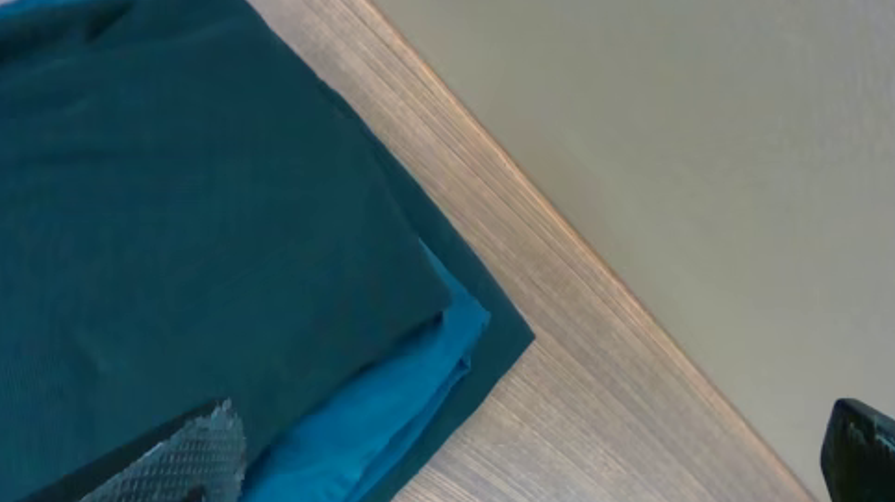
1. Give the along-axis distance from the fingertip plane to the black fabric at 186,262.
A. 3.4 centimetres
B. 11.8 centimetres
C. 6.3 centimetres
B
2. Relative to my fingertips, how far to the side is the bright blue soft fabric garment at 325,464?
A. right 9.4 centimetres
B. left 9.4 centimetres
B
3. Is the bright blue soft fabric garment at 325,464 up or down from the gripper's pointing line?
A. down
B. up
A
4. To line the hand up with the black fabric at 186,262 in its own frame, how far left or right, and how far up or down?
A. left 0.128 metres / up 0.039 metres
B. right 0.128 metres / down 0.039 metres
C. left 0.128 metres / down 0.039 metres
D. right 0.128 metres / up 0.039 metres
C
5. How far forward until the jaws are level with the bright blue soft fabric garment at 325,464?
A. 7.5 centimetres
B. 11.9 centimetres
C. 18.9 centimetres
B
